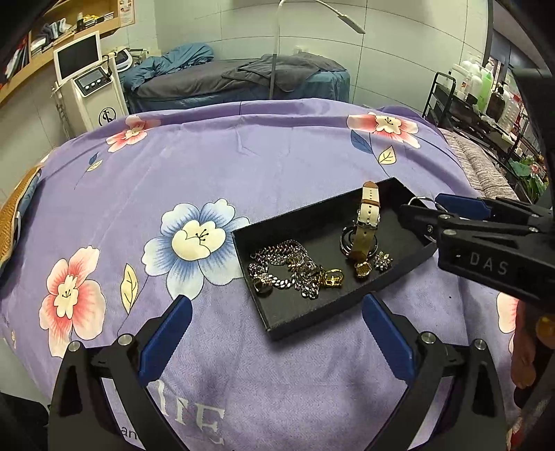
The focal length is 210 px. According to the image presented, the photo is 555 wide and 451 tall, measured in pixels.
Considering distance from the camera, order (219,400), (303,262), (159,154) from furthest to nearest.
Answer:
(159,154) > (303,262) > (219,400)

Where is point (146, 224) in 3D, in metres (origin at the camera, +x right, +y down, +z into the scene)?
(-0.174, -0.013, 0.245)

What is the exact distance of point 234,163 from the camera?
0.31 m

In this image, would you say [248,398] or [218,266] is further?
[218,266]

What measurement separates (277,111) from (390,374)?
473 millimetres

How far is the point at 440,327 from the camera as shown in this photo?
143 mm

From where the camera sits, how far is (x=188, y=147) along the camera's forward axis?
0.35 meters

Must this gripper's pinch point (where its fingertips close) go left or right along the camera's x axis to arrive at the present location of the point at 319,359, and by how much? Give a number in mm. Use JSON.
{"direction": "right", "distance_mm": 34}

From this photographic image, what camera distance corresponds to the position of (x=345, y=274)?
0.635ft

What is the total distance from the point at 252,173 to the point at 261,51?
1.55m

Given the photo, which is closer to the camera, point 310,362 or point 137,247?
point 310,362

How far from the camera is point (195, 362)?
0.477ft

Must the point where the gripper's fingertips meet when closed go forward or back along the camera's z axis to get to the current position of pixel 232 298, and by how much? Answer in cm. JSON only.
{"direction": "forward", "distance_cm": 5.6}

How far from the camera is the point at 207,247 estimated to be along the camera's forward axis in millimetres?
220

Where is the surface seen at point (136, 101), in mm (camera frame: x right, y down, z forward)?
(-1088, -1022, 1132)

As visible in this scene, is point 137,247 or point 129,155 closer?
point 137,247

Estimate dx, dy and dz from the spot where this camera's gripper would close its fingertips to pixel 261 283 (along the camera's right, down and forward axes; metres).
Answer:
(-0.014, 0.009, 0.055)

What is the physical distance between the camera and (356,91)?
1.08 metres

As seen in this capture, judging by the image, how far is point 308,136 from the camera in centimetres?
35.1

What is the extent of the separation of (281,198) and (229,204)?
0.07 metres

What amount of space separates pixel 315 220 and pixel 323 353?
127 mm

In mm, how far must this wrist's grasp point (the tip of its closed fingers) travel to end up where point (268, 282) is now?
57

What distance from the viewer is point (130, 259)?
0.21 m

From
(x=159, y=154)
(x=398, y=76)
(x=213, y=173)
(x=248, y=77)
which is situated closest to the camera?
(x=213, y=173)

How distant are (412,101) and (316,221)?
131.6cm

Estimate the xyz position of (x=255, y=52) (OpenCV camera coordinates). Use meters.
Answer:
(-0.165, -1.392, 1.178)

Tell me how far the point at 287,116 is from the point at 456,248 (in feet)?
1.26
